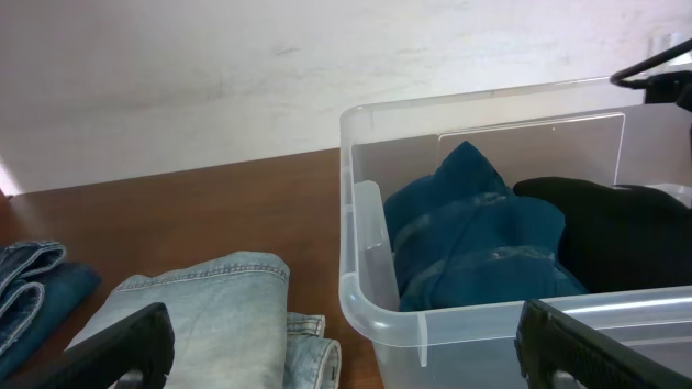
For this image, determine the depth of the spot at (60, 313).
327mm.
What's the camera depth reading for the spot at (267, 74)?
556mm.
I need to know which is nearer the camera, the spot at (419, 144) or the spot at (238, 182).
The spot at (419, 144).
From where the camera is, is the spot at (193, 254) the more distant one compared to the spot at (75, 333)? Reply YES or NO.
YES.
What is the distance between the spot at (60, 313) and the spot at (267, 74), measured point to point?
401mm.
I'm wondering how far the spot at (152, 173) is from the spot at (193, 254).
283mm.
